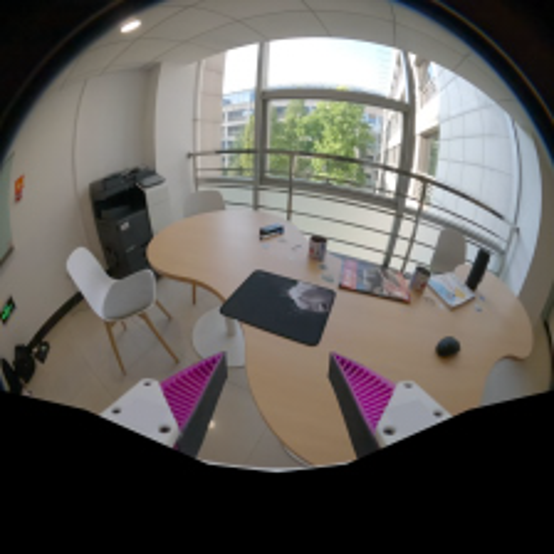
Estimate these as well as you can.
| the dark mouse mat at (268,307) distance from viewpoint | 63 cm |
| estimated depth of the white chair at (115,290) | 110 cm |
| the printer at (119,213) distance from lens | 148 cm |
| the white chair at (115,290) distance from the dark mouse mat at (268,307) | 112 cm |
